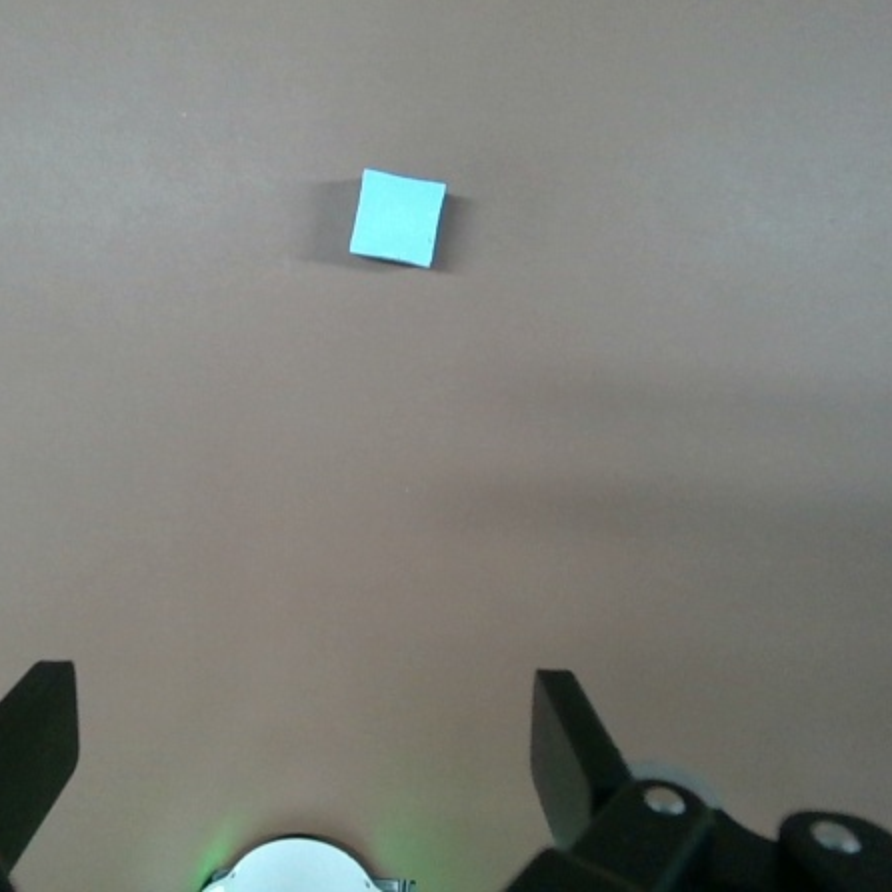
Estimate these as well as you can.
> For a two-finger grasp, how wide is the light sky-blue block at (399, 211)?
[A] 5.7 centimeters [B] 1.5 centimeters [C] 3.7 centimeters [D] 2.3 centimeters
A
